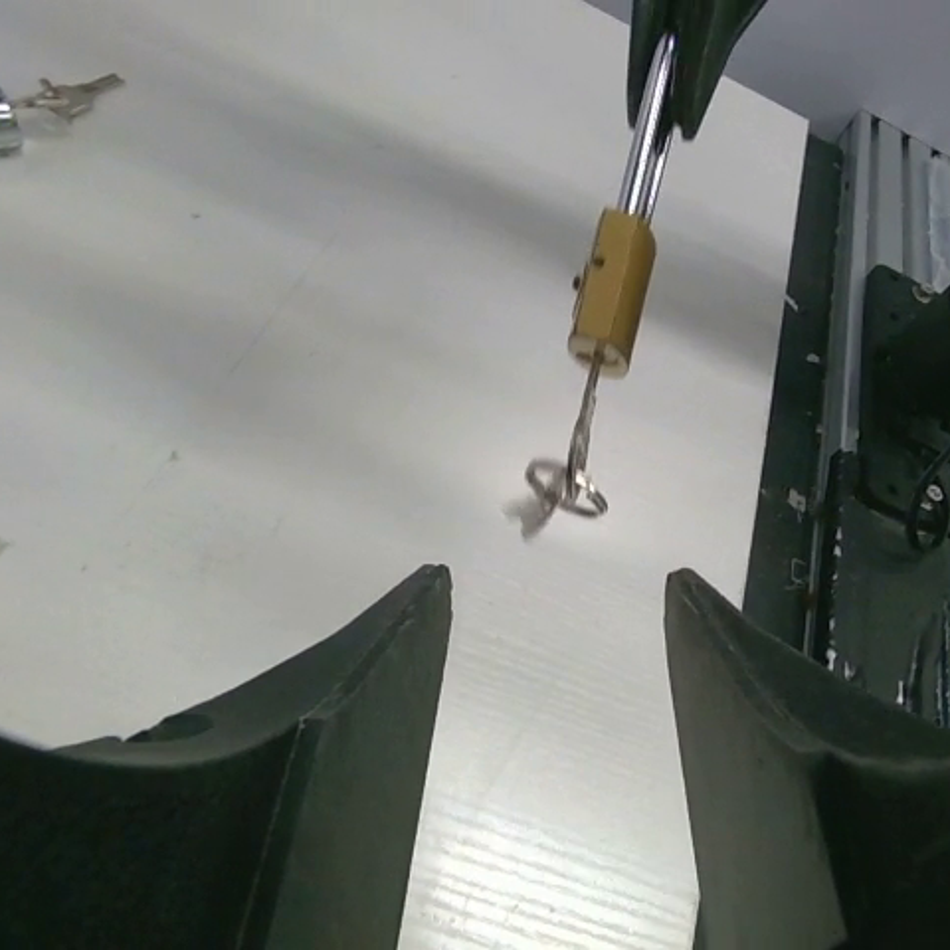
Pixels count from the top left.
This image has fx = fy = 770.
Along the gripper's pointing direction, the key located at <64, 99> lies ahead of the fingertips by 11.0 inches.
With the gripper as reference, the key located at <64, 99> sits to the left.
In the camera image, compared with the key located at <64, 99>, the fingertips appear lower.
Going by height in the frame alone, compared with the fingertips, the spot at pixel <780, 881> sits lower.
